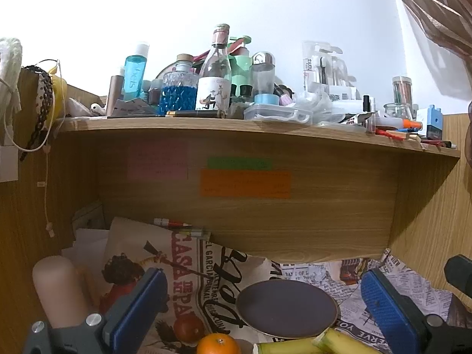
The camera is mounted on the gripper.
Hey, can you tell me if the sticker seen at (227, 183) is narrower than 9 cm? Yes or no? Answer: Yes
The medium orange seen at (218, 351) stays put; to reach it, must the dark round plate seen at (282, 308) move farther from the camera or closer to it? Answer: Closer
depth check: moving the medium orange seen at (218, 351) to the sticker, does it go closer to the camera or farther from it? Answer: Farther
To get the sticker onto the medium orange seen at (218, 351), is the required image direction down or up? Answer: Down
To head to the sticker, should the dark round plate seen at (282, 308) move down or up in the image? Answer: Up
